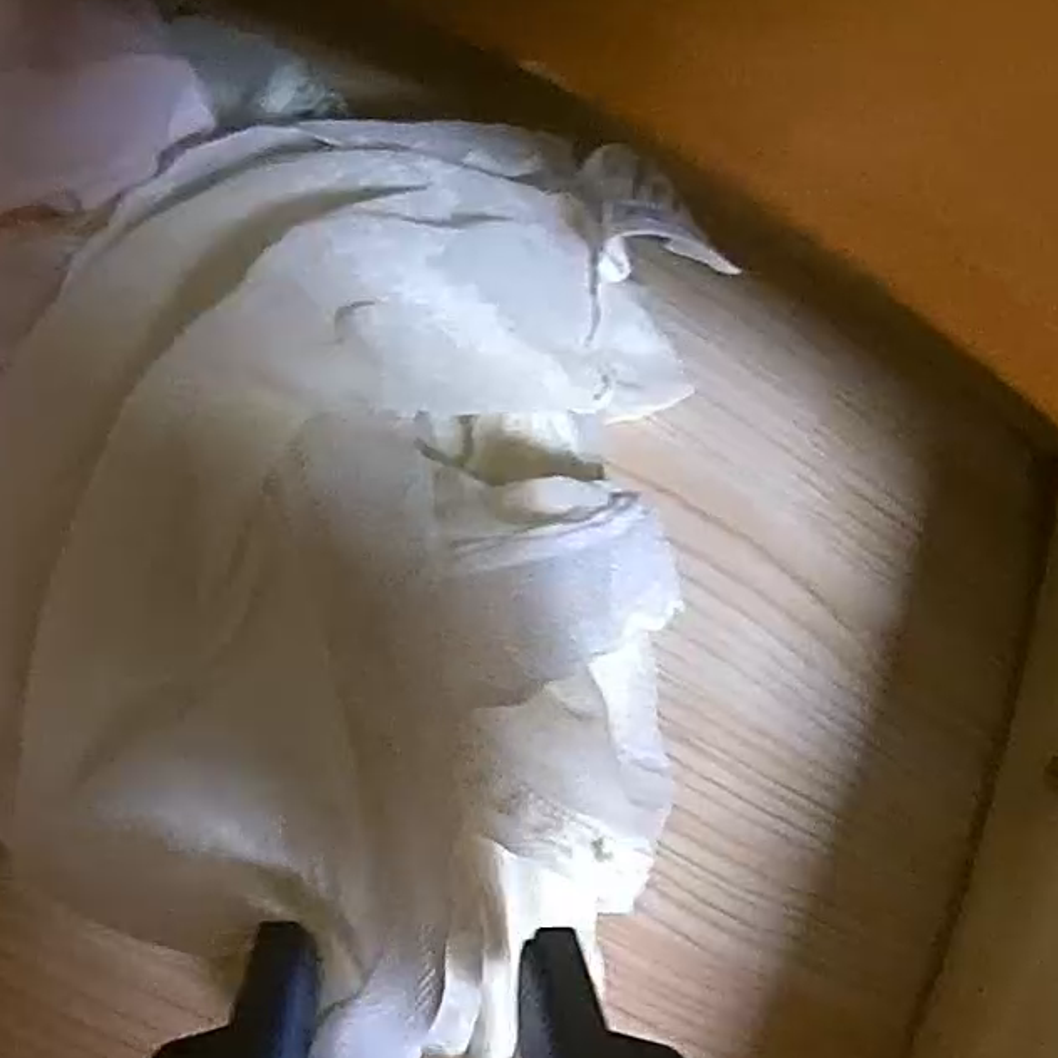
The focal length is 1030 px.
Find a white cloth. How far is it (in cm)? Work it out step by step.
Pixel: (337, 601)
Opposite edges: (6, 648), (653, 708)
Apparent span = √((653 − 6)² + (708 − 648)²) = 650 px
Physical span ≈ 7.6 cm
Distance from the camera = focal length × physical span ÷ apparent span = 1030 × 7.6 ÷ 650 = 12.0 cm
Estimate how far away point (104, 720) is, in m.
0.108
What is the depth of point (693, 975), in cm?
14.3
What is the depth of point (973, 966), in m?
0.146
